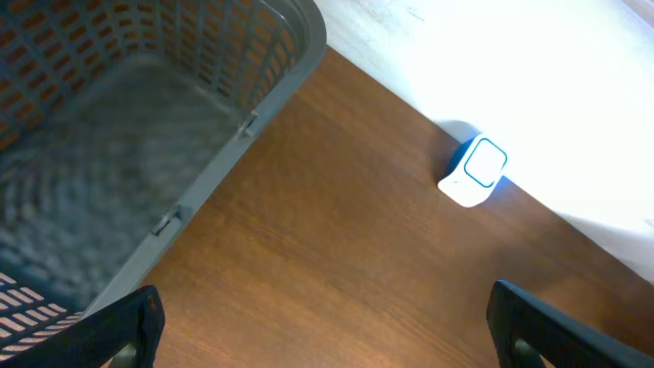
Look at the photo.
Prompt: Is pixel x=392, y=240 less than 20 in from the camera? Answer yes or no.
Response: no

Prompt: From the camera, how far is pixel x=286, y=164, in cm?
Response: That's 59.3 cm.

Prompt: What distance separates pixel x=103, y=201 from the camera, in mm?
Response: 452 mm.

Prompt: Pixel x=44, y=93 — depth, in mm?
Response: Somewhere near 420 mm.

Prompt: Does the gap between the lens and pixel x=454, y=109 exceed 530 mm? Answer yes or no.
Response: yes

